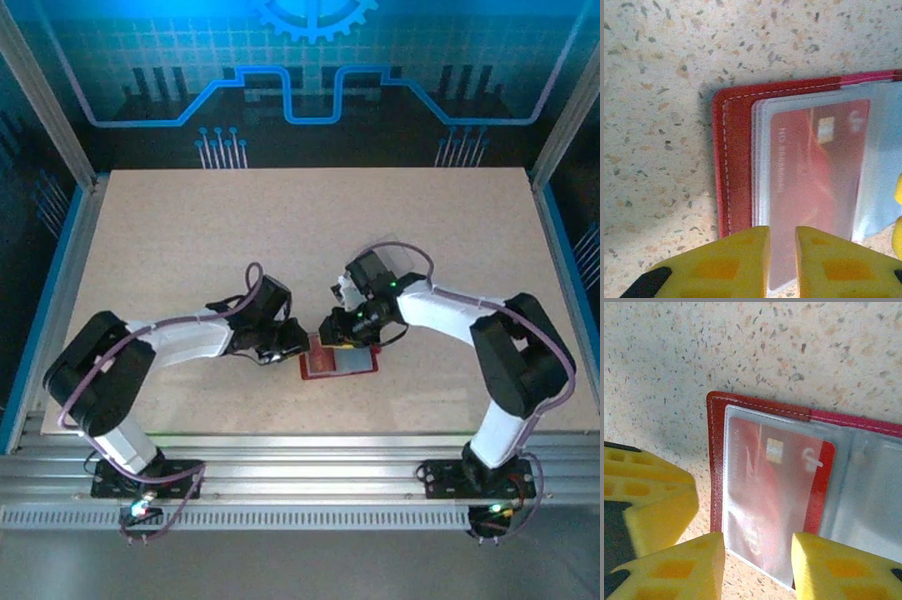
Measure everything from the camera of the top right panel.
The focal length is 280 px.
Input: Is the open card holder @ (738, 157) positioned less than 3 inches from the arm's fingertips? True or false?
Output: true
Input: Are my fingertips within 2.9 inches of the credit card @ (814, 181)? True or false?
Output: true
